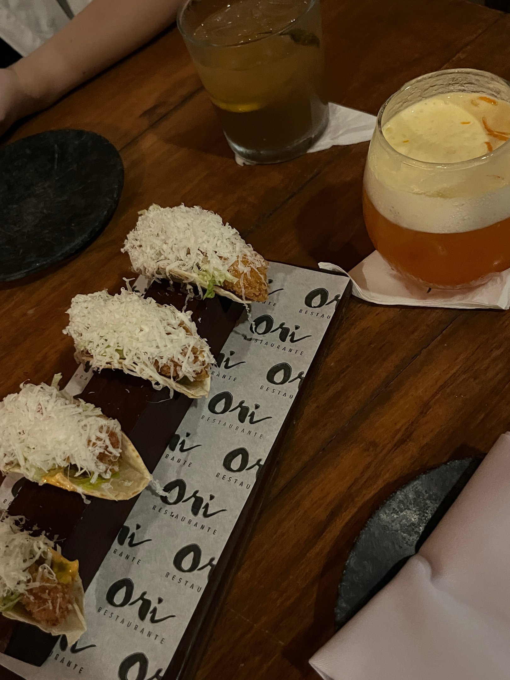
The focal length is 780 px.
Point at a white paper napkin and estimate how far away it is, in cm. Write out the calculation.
Pixel: (338, 130)
Edges: (238, 164), (375, 118)
Size in pixels = √((375 − 238)² + (164 − 118)²) = 145 px
Real size ≈ 10.8 cm
Distance from the camera = focal length × real size ÷ size in pixels = 780 × 10.8 ÷ 145 = 58.1 cm
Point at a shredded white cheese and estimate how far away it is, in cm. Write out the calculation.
Pixel: (136, 337)
Edges: (68, 313), (213, 359)
Size in pixels = √((213 − 68)² + (359 − 313)²) = 152 px
Real size ≈ 8.4 cm
Distance from the camera = focal length × real size ÷ size in pixels = 780 × 8.4 ÷ 152 = 43.1 cm
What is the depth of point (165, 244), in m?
0.457
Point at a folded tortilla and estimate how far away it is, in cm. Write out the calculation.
Pixel: (105, 487)
Edges: (9, 470), (149, 473)
Size in pixels = √((149 − 9)² + (473 − 470)²) = 140 px
Real size ≈ 7.2 cm
Distance from the camera = focal length × real size ÷ size in pixels = 780 × 7.2 ÷ 140 = 40.1 cm
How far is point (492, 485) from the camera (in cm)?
36.0
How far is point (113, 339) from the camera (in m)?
0.425
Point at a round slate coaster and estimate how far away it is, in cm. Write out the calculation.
Pixel: (398, 534)
Edges: (334, 622), (470, 457)
Size in pixels = √((470 − 334)² + (622 − 457)²) = 214 px
Real size ≈ 10.3 cm
Distance from the camera = focal length × real size ÷ size in pixels = 780 × 10.3 ÷ 214 = 37.5 cm
